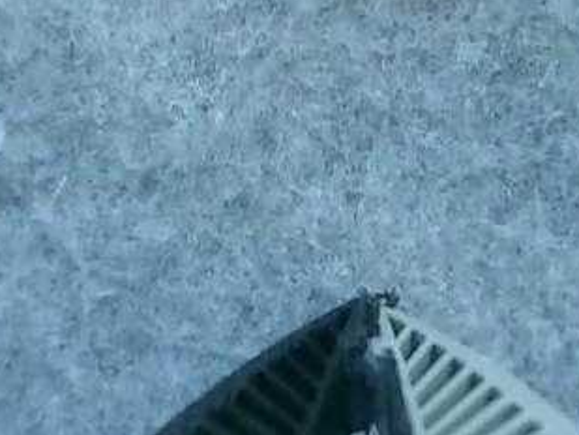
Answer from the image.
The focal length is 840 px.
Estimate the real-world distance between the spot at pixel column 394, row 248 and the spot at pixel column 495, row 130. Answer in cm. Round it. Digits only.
3
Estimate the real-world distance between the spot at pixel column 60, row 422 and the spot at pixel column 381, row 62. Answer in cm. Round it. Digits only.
8
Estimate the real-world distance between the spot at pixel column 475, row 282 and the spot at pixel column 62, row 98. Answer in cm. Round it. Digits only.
8
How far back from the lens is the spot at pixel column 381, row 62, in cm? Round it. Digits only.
14
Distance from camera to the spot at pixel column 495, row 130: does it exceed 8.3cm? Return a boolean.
true
